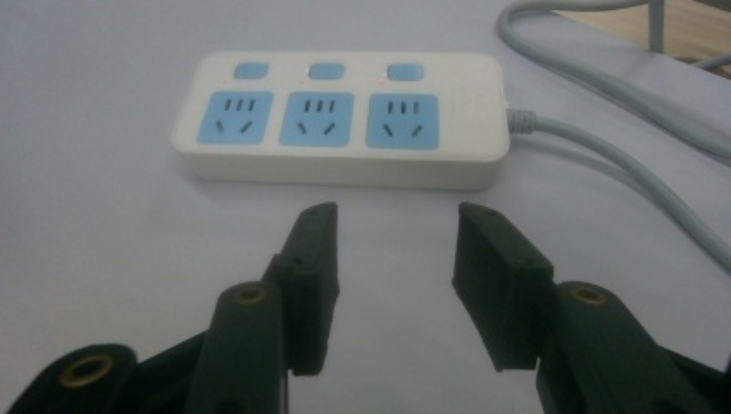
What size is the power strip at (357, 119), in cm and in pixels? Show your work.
Actual size ≈ 16.4 cm
Edge pixels: (180, 116), (506, 122)
Apparent size = √((506 − 180)² + (122 − 116)²) = 326 px
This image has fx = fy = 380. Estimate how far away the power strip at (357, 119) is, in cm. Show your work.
Depth = focal length × actual size ÷ apparent size = 380 × 16.4 ÷ 326 = 19.1 cm
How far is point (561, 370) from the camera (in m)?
0.064
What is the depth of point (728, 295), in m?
0.168
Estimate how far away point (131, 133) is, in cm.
22.5
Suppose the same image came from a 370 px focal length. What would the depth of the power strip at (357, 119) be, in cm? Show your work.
Depth = focal length × actual size ÷ apparent size = 370 × 16.4 ÷ 326 = 18.6 cm
